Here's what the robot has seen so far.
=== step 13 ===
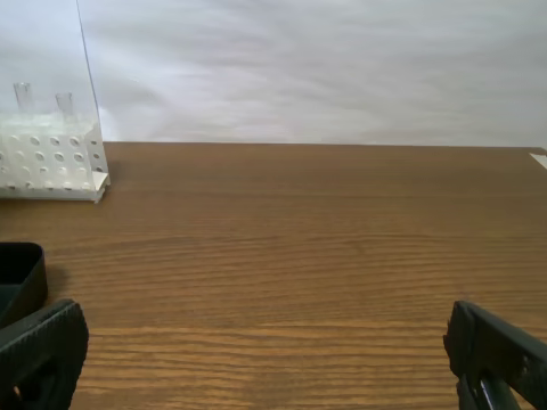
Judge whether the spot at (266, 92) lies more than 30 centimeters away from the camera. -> Yes.
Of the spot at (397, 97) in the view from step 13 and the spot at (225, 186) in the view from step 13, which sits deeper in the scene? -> spot at (397, 97) in the view from step 13
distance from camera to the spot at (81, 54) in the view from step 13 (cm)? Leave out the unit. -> 53.3
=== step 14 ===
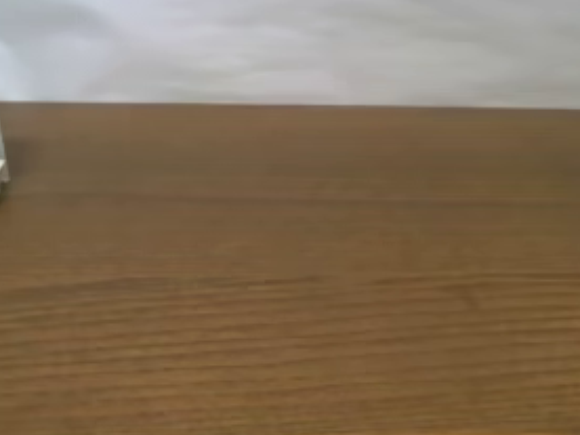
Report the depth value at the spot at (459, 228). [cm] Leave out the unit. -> 46.7
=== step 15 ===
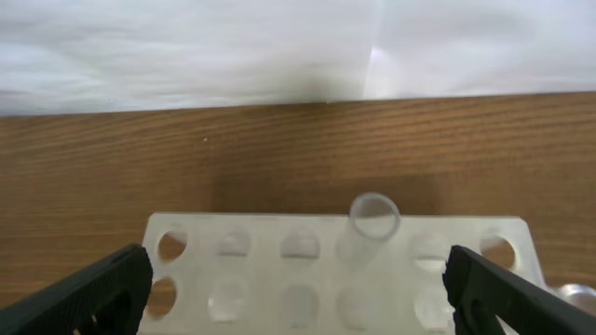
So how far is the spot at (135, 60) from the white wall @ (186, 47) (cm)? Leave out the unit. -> 5.1
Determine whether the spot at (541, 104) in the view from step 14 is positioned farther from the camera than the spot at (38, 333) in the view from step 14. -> Yes.
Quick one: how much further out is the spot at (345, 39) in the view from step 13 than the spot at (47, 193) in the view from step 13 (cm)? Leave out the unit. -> 11.5
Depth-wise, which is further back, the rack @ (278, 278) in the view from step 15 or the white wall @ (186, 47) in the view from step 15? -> white wall
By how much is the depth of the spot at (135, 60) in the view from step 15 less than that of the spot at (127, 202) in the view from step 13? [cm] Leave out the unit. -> 20.0
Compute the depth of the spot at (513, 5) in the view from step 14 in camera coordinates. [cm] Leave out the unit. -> 59.5
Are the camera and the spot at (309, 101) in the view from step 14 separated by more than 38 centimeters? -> Yes.
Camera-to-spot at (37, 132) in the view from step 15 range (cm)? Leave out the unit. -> 31.1
